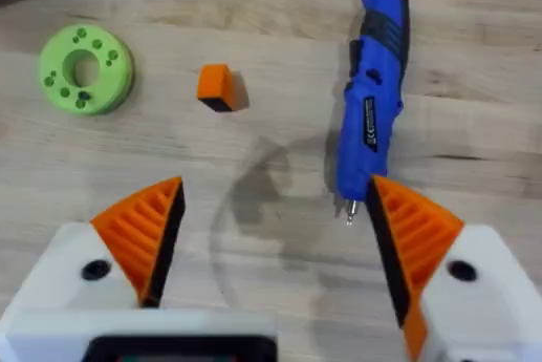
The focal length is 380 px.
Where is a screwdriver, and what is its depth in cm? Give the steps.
Location: (370, 94)
Opposite edges: (343, 99), (402, 107)
Span in pixels = √((402 - 343)² + (107 - 99)²) = 60 px
Physical span ≈ 5.5 cm
Distance from the camera = focal length · physical span / span in pixels = 380 · 5.5 / 60 = 34.8 cm
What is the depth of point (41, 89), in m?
0.40
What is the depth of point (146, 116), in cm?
39.6
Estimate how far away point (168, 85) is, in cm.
39.5
